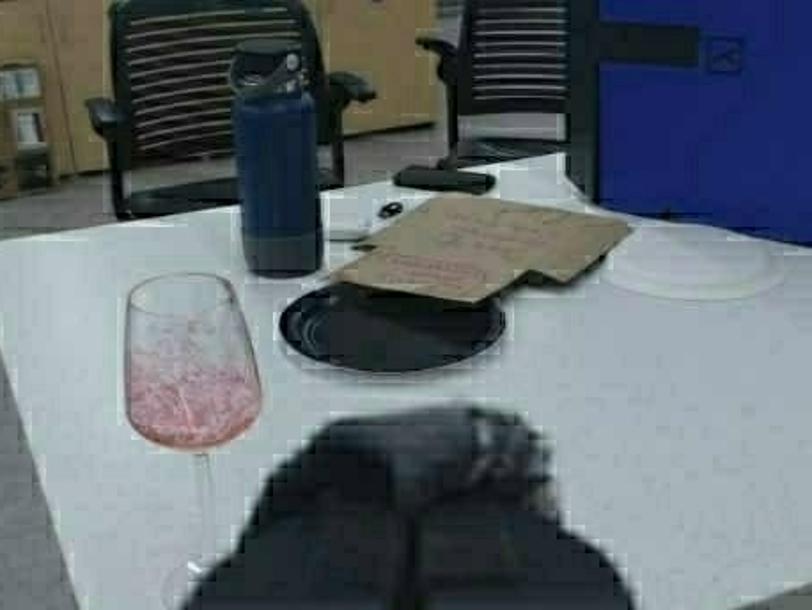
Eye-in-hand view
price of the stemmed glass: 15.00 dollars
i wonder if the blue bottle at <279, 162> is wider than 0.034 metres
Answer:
Yes
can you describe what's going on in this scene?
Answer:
a white table holds a few things, including a stemmed glass, a bottle, plates and a piece of cardboard with reddish writing. black office chairs sit behind it, with wooden cabinets further back and a big blue panel on the right. a dark, blurry shape, probably the gripper, pokes in from the bottom.
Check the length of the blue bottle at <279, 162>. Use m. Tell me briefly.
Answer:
I'd say 0.239 metres.
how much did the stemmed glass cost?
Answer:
the stemmed glass cost 15.00 dollars.
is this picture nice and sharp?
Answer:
no, it's rather soft and blocky, with the dark shape at the bottom especially blurry.
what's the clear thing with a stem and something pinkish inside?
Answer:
a wine glass
